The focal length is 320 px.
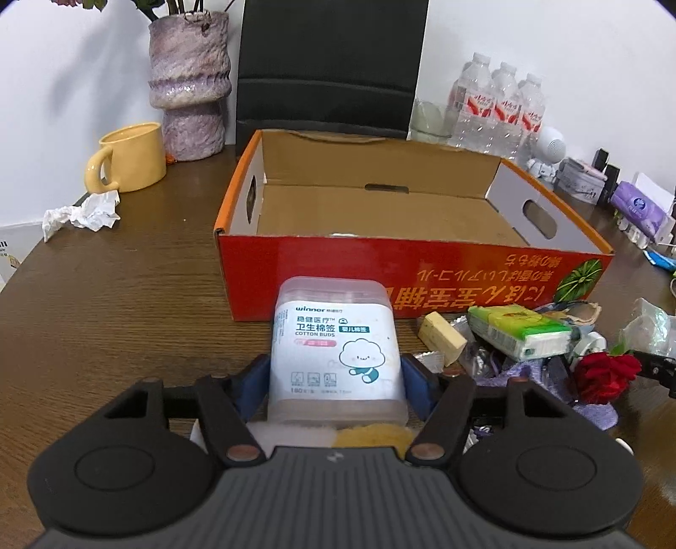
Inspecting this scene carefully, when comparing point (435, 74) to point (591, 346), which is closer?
point (591, 346)

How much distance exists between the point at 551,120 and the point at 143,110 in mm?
841

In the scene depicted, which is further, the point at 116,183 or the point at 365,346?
the point at 116,183

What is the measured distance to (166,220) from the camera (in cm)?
30.0

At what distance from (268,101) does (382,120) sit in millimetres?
167

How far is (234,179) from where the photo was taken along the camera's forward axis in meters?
0.212

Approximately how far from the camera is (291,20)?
31.3 cm

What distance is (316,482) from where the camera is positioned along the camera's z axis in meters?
0.050

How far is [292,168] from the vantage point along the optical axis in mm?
360

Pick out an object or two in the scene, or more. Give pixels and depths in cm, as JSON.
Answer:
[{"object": "green tissue pack", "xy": [520, 332], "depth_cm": 16.3}, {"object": "cotton-bud box", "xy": [336, 346], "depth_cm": 14.1}, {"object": "carton", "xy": [423, 275], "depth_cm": 19.3}, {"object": "desk", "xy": [106, 321], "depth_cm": 19.1}, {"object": "yellow mug", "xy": [131, 158], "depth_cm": 32.1}, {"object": "yellowish block", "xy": [442, 336], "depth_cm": 18.9}]

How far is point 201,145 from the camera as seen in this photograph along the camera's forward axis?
0.427m

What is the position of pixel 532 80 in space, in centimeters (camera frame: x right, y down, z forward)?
(37.8, -39.1, 42.6)

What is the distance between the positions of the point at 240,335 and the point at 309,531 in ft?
0.565

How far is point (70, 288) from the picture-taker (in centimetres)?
20.9

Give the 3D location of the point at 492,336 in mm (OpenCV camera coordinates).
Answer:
(102, 35, 187)

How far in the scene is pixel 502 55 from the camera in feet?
1.394

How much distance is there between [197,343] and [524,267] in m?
0.232

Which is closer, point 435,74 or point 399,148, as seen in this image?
point 399,148
